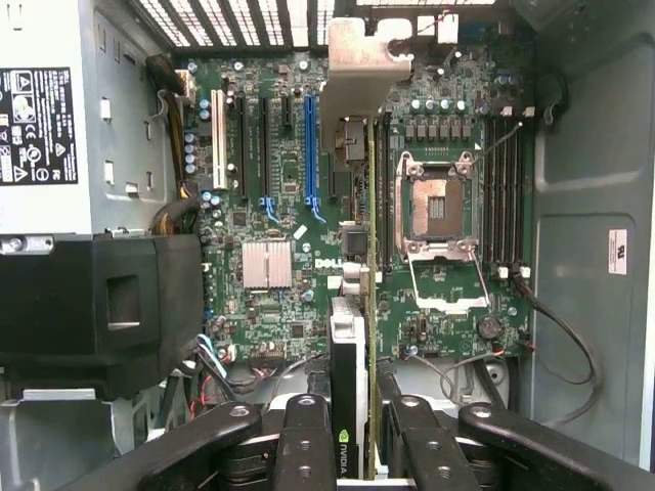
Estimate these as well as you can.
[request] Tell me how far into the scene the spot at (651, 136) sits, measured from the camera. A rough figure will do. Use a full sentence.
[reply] In camera coordinates, the spot at (651, 136) has a depth of 245 millimetres.
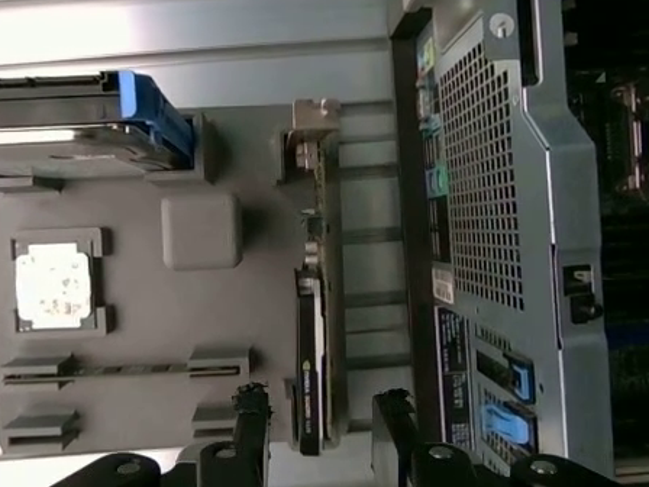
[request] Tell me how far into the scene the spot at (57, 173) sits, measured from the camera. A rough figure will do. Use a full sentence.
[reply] In camera coordinates, the spot at (57, 173) has a depth of 296 millimetres.
